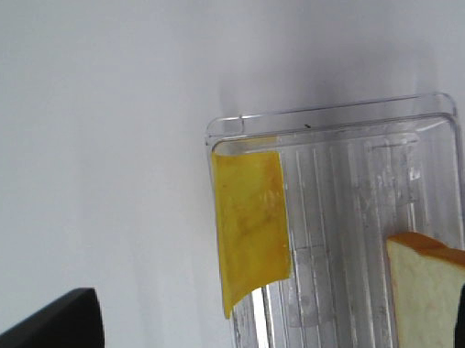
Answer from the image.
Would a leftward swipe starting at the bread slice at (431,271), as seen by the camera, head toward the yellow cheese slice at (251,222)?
Yes
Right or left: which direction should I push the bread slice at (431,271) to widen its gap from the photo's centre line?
Right
